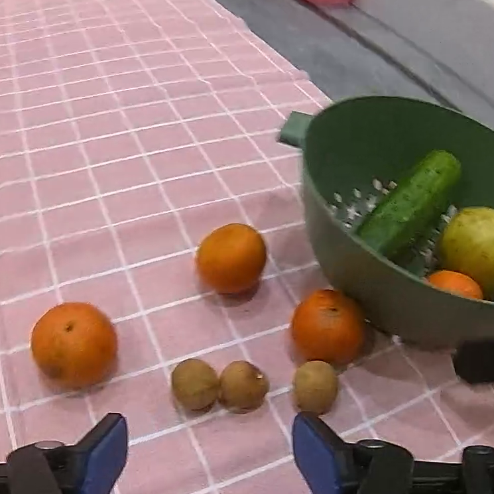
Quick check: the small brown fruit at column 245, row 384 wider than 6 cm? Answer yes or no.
No

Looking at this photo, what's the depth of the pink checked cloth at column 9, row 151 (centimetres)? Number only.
39.1

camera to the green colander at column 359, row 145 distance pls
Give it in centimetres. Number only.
34.4

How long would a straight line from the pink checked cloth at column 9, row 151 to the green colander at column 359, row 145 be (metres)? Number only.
0.291

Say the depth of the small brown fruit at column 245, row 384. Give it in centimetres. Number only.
24.9

